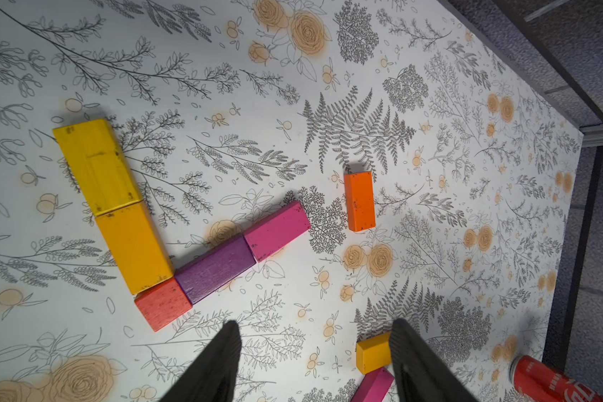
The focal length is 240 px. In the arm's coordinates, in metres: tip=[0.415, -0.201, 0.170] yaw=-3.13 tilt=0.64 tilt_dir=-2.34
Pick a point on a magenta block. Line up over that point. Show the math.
Magenta block: pixel (275, 229)
Going straight down, the gripper lands at: (243, 250)
Offset right in the picture ~ 0.030 m
Offset up in the picture ~ 0.016 m
Picture right, in the arm's axes = (cos(yaw), sin(yaw)) = (cos(-3.13), sin(-3.13)) = (-1.000, -0.012)
Picture up, in the arm's axes = (-sin(yaw), cos(yaw)) = (0.012, -1.000)
Move = offset right * picture right + offset up * picture up = 0.030 * (-1.000, -0.012) + 0.016 * (0.012, -1.000) = (-0.030, -0.016) m
New position = tip + move = (0.415, -0.201) + (-0.030, -0.016) = (0.385, -0.217) m
Length of the move = sqrt((-0.030)**2 + (-0.016)**2) = 0.034 m
Lined up before the move (within 0.02 m)? 0.034 >= 0.02, so no
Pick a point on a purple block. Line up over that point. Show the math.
Purple block: pixel (215, 268)
Going straight down, the gripper lands at: (243, 250)
Offset right in the picture ~ -0.023 m
Offset up in the picture ~ -0.012 m
Picture right, in the arm's axes = (cos(yaw), sin(yaw)) = (cos(-3.13), sin(-3.13)) = (-1.000, -0.012)
Picture up, in the arm's axes = (-sin(yaw), cos(yaw)) = (0.012, -1.000)
Move = offset right * picture right + offset up * picture up = -0.023 * (-1.000, -0.012) + (-0.012) * (0.012, -1.000) = (0.023, 0.012) m
New position = tip + move = (0.415, -0.201) + (0.023, 0.012) = (0.438, -0.189) m
Length of the move = sqrt(0.023**2 + 0.012**2) = 0.026 m
Lined up before the move (within 0.02 m)? 0.026 >= 0.02, so no
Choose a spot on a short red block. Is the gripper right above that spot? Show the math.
Short red block: pixel (162, 304)
Going straight down, the gripper lands at: (243, 250)
Offset right in the picture ~ -0.061 m
Offset up in the picture ~ -0.032 m
Picture right, in the arm's axes = (cos(yaw), sin(yaw)) = (cos(-3.13), sin(-3.13)) = (-1.000, -0.012)
Picture up, in the arm's axes = (-sin(yaw), cos(yaw)) = (0.012, -1.000)
Move = offset right * picture right + offset up * picture up = -0.061 * (-1.000, -0.012) + (-0.032) * (0.012, -1.000) = (0.061, 0.033) m
New position = tip + move = (0.415, -0.201) + (0.061, 0.033) = (0.476, -0.168) m
Length of the move = sqrt(0.061**2 + 0.033**2) = 0.069 m
Lined up (within 0.02 m)? 0.069 >= 0.02, so no
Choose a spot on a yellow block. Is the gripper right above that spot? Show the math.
Yellow block: pixel (97, 165)
Going straight down, the gripper lands at: (243, 250)
Offset right in the picture ~ -0.098 m
Offset up in the picture ~ 0.068 m
Picture right, in the arm's axes = (cos(yaw), sin(yaw)) = (cos(-3.13), sin(-3.13)) = (-1.000, -0.012)
Picture up, in the arm's axes = (-sin(yaw), cos(yaw)) = (0.012, -1.000)
Move = offset right * picture right + offset up * picture up = -0.098 * (-1.000, -0.012) + 0.068 * (0.012, -1.000) = (0.099, -0.067) m
New position = tip + move = (0.415, -0.201) + (0.099, -0.067) = (0.514, -0.268) m
Length of the move = sqrt(0.099**2 + (-0.067)**2) = 0.120 m
Lined up (within 0.02 m)? 0.120 >= 0.02, so no
